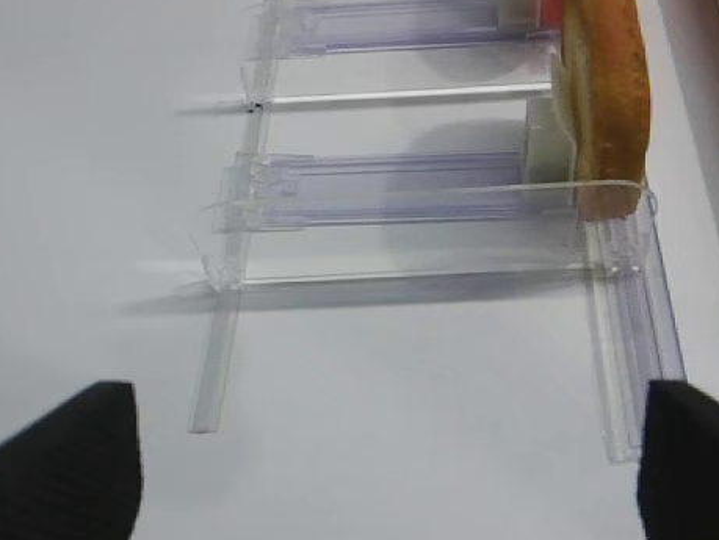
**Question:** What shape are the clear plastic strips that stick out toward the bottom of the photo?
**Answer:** They are long, narrow and straight, like thin rectangles.

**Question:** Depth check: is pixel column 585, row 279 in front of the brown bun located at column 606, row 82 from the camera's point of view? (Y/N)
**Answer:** N

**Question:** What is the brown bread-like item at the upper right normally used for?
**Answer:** Bread like that is normally eaten, often as part of a sandwich or burger.

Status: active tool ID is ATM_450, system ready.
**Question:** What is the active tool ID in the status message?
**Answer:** The active tool ID is ATM_450.

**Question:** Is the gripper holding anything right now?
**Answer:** No, the dark fingers at the bottom corners are apart with nothing held between them.

